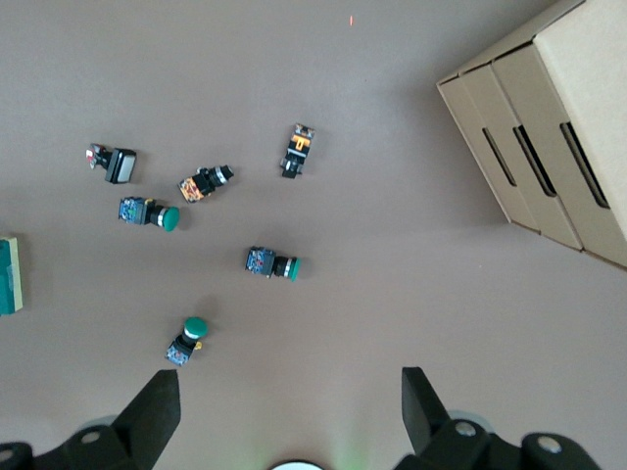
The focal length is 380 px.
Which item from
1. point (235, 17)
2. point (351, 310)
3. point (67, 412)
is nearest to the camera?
point (235, 17)

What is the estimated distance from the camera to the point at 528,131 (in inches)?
14.90

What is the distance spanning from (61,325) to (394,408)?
1.924 ft

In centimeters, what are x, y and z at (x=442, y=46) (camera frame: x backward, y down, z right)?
(-52.4, -26.5, 17.6)

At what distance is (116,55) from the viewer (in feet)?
1.721

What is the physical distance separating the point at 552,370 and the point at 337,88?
59.6 centimetres

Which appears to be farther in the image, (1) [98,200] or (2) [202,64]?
(1) [98,200]

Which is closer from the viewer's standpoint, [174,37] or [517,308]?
[174,37]

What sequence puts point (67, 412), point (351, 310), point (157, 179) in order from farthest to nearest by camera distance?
point (67, 412) → point (351, 310) → point (157, 179)

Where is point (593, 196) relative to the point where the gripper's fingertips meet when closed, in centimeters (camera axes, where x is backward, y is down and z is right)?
(-17.8, -9.6, 26.3)

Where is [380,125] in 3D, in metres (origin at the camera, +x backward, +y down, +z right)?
(-0.551, -0.161, 0.094)

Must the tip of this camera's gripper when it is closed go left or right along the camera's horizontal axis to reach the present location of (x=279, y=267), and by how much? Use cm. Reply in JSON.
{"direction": "left", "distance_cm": 4.4}

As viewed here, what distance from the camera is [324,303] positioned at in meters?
0.619

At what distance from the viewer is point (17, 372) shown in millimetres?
646

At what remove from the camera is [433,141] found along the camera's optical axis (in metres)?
0.556

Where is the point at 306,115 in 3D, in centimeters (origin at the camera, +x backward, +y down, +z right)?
(-54.6, -17.5, -1.4)

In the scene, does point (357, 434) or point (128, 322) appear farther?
point (357, 434)

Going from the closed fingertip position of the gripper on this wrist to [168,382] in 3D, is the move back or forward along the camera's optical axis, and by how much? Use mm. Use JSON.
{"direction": "back", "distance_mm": 25}

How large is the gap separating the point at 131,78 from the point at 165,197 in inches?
6.78

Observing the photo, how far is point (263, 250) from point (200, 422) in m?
0.349

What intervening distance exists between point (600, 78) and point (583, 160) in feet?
0.213

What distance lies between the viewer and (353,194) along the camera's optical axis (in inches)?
22.64

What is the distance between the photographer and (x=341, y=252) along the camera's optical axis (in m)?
0.598

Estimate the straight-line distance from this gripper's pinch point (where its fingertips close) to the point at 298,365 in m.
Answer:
0.510

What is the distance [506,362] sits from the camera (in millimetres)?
648

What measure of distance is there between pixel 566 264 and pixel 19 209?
864mm

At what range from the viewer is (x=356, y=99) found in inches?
21.32
